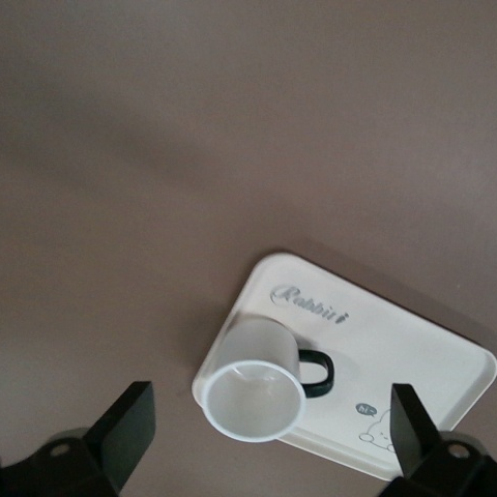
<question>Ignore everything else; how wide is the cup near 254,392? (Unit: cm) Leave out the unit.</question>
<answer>9.5</answer>
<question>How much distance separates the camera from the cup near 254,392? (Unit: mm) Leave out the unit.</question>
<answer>429</answer>
